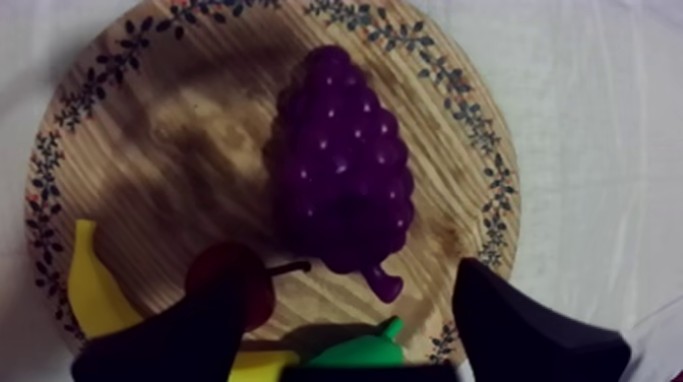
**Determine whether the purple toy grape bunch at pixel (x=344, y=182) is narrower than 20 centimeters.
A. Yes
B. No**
A

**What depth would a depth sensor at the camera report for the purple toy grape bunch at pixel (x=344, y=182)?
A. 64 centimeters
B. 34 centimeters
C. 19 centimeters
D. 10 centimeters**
C

